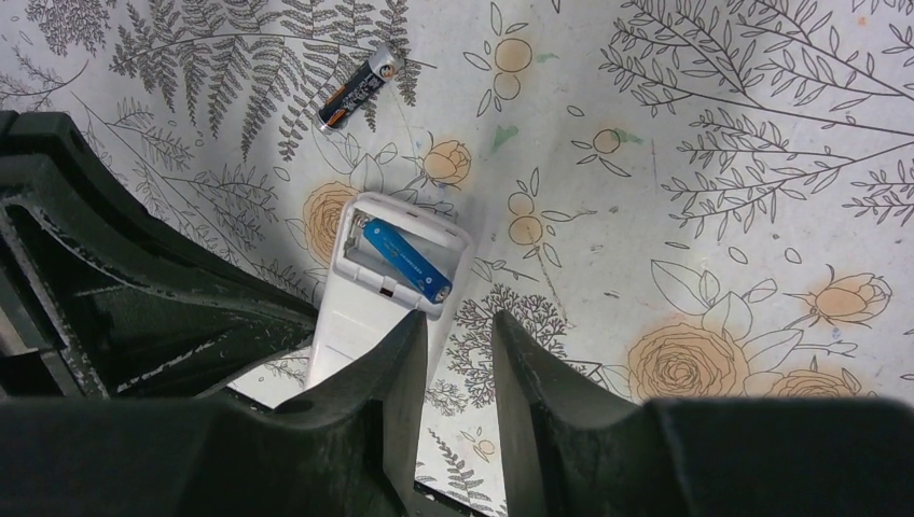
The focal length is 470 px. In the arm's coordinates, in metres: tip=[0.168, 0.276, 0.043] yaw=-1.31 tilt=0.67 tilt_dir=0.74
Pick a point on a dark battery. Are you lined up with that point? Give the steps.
Dark battery: at (378, 69)
Where the gripper would land if it went straight down: (493, 283)
Offset right in the image ~ -0.040 m
Offset up in the image ~ 0.080 m
Image right, in the arm's axes = (cos(yaw), sin(yaw)) = (cos(-1.31), sin(-1.31)) = (0.258, -0.966)
Image up, in the arm's axes = (-sin(yaw), cos(yaw)) = (0.966, 0.258)
Move = offset right * image right + offset up * image up = -0.040 * (0.258, -0.966) + 0.080 * (0.966, 0.258) = (0.067, 0.059) m
New position = tip + move = (0.168, 0.276) + (0.067, 0.059) = (0.235, 0.335) m
Length of the move = sqrt(0.067**2 + 0.059**2) = 0.089 m
Lined up (within 0.02 m)? 0.089 >= 0.02, so no
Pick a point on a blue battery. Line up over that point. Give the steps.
Blue battery: at (427, 279)
Where the gripper would land if it went straight down: (493, 283)
Offset right in the image ~ -0.020 m
Offset up in the image ~ 0.005 m
Image right, in the arm's axes = (cos(yaw), sin(yaw)) = (cos(-1.31), sin(-1.31)) = (0.258, -0.966)
Image up, in the arm's axes = (-sin(yaw), cos(yaw)) = (0.966, 0.258)
Move = offset right * image right + offset up * image up = -0.020 * (0.258, -0.966) + 0.005 * (0.966, 0.258) = (0.000, 0.021) m
New position = tip + move = (0.168, 0.276) + (0.000, 0.021) = (0.168, 0.297) m
Length of the move = sqrt(0.000**2 + 0.021**2) = 0.021 m
Lined up already (within 0.02 m)? 0.021 >= 0.02, so no
